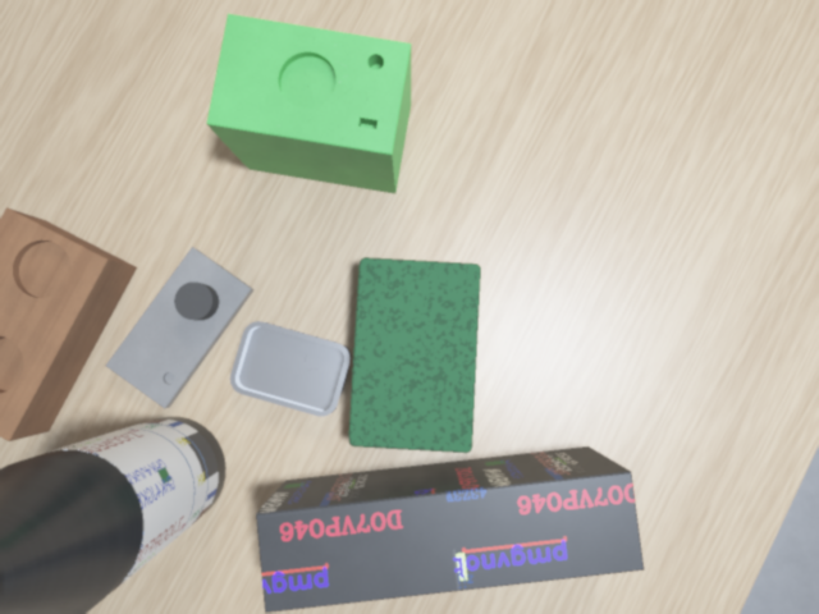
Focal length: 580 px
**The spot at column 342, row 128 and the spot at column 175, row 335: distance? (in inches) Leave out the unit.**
6.6

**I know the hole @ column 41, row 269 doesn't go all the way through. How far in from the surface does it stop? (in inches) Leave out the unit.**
0.2

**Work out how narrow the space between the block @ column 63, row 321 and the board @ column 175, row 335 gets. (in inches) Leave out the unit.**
0.6

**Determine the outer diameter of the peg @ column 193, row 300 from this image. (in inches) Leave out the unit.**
0.9

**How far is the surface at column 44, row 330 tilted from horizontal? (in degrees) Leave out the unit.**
0

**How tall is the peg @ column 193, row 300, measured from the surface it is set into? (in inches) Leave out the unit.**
0.5

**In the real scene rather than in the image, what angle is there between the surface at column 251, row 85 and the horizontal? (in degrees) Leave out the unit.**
0

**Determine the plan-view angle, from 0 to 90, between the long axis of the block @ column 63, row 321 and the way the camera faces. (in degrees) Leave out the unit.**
29

